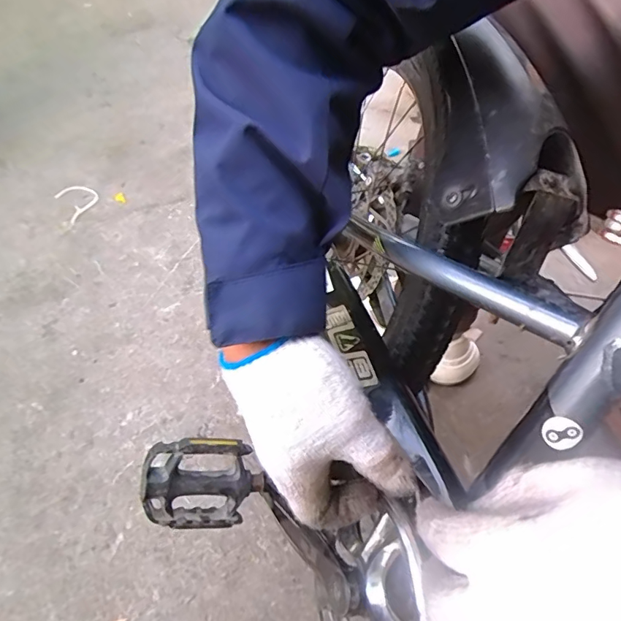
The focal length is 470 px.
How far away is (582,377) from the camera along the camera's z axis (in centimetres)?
24.0

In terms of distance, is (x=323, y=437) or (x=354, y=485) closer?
(x=323, y=437)

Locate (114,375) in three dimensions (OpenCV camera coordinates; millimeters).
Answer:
(-335, 112, 799)

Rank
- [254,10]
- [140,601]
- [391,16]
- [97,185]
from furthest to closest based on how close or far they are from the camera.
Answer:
1. [97,185]
2. [140,601]
3. [391,16]
4. [254,10]

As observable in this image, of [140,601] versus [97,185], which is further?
[97,185]

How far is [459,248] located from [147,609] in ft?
1.847

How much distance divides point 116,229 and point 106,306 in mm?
230

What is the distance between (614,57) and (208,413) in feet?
2.161

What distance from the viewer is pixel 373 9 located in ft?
0.872

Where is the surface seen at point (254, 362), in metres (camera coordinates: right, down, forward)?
(-0.030, 0.028, 0.254)

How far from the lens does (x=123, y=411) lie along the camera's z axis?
0.753 metres

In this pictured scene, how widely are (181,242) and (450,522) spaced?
35.09 inches

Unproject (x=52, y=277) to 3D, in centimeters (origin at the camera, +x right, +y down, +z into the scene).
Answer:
(-53.3, -6.7, 96.8)

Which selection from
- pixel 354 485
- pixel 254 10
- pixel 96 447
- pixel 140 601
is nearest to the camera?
pixel 254 10

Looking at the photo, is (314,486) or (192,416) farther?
(192,416)

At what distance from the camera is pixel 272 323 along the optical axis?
0.254 m

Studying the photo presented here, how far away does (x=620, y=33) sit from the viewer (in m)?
0.390

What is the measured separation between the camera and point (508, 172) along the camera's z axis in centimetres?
27.4

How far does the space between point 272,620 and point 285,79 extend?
0.578m

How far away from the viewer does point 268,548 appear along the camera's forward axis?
1.995 feet

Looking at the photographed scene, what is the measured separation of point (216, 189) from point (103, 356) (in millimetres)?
675

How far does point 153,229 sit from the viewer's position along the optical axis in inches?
41.37

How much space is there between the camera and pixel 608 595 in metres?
0.189
